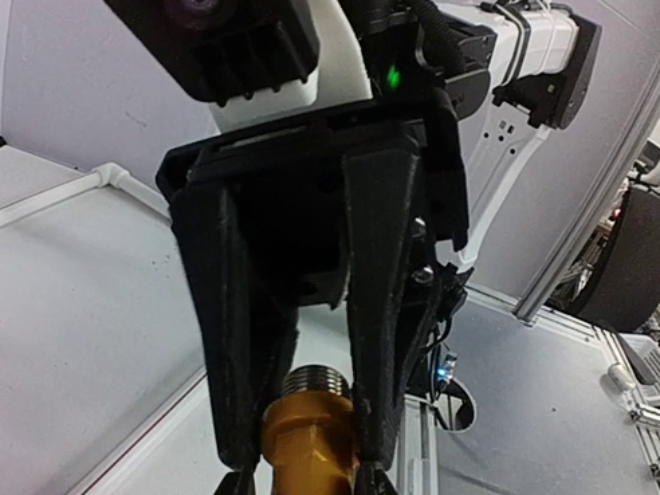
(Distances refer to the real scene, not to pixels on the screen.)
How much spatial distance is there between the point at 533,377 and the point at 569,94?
45.1 centimetres

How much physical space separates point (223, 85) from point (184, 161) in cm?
4.1

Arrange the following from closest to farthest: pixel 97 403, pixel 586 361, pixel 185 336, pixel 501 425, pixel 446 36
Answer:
pixel 446 36 < pixel 97 403 < pixel 185 336 < pixel 501 425 < pixel 586 361

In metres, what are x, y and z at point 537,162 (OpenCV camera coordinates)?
(0.325, -0.132, 0.658)

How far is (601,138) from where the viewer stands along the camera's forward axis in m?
0.62

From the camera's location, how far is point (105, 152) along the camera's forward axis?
0.72m

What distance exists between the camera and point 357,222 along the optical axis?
118 mm

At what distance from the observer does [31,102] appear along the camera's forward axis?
0.68 metres

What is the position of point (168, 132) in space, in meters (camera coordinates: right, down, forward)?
(-0.260, -0.188, 0.691)

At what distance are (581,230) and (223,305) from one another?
0.73 meters

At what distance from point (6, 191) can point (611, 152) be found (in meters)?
0.96

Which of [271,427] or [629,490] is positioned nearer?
[271,427]

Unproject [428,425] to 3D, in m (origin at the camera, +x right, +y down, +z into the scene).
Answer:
(0.119, 0.212, 0.509)

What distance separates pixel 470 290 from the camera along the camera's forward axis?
77.9cm

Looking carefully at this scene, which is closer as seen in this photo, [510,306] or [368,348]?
[368,348]

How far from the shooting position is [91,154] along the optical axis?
721 mm

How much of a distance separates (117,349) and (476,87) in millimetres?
430

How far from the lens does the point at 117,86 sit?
0.66m

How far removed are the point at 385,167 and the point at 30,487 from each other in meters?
0.39

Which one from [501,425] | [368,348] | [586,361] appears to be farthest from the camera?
[586,361]

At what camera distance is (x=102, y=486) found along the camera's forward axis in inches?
12.74

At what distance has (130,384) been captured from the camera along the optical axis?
423 mm

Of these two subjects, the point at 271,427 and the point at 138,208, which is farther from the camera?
the point at 138,208
